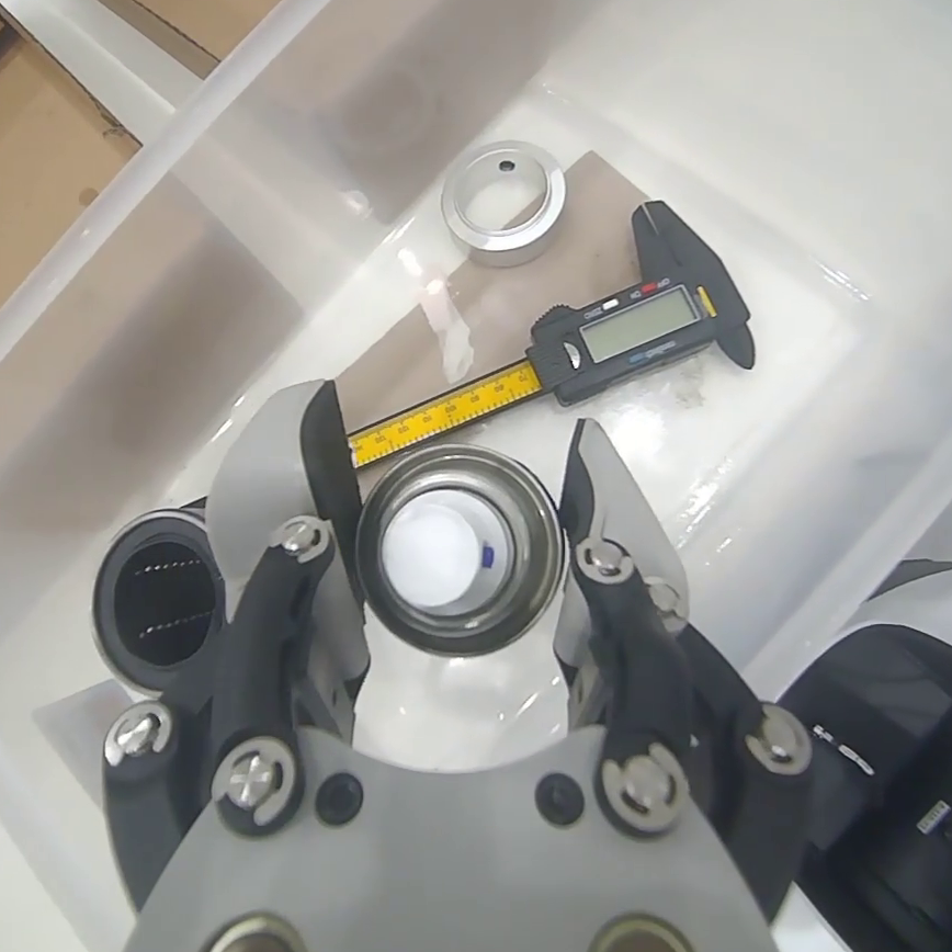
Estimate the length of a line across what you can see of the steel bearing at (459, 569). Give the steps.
True size ≈ 4.5 cm
Opposite edges: (459, 444), (459, 656)
Size in pixels = 656 - 444 = 212 px
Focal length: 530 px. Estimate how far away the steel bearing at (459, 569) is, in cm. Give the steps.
Depth = focal length * true size / size in pixels = 530 * 4.5 / 212 = 11.2 cm
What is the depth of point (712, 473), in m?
0.188
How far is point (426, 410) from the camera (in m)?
0.202
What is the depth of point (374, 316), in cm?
22.3
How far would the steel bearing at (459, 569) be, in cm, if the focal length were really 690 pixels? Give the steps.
Depth = focal length * true size / size in pixels = 690 * 4.5 / 212 = 14.6 cm
